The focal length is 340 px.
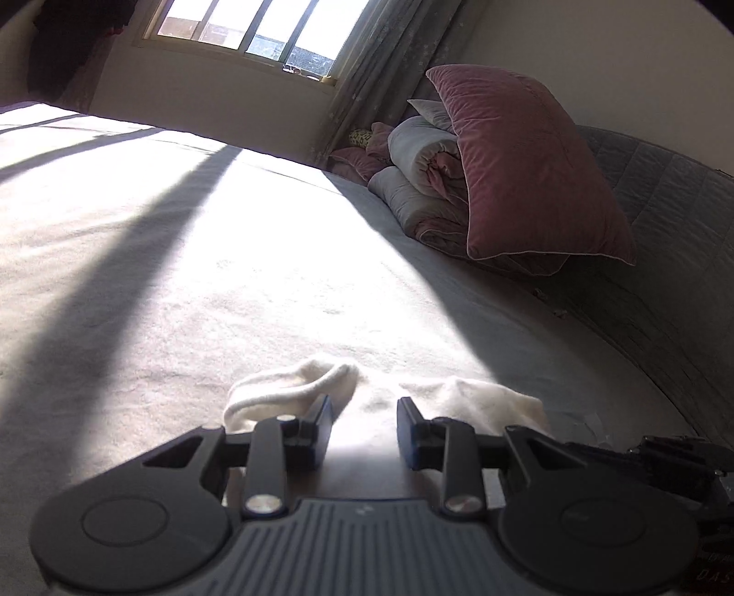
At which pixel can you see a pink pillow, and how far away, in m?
(527, 169), 0.575 m

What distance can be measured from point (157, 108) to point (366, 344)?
2259 millimetres

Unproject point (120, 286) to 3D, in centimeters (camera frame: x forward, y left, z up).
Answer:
(19.1, 16.7, 2.5)

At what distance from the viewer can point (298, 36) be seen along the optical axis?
5.500 ft

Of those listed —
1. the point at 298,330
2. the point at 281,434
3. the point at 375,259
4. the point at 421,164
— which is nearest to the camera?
the point at 281,434

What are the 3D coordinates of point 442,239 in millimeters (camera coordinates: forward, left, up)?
(755, -176, 190)

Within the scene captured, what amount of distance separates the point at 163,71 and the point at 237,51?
0.495 meters

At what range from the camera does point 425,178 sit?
748mm

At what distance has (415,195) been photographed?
80.7 cm

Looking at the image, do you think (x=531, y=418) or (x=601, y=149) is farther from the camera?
(x=601, y=149)

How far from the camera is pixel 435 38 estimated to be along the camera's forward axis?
5.426ft

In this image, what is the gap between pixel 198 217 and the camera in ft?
1.135

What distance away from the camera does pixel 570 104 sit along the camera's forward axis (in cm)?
105.8

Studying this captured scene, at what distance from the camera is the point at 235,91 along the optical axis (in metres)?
1.666

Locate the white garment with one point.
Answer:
(472,399)

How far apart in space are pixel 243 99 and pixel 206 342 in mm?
2176

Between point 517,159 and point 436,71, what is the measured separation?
1.488ft

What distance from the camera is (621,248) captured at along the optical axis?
57.4 centimetres

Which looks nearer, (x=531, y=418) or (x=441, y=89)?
(x=531, y=418)
